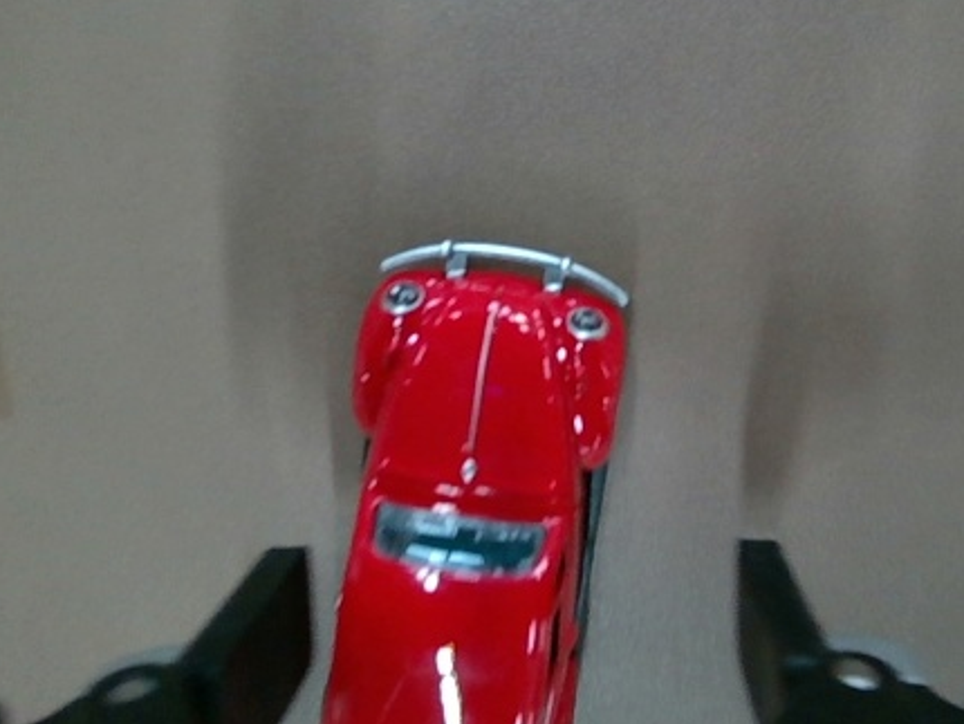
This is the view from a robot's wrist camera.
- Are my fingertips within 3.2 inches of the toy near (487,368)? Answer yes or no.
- Yes
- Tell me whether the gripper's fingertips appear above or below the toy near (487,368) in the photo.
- Below
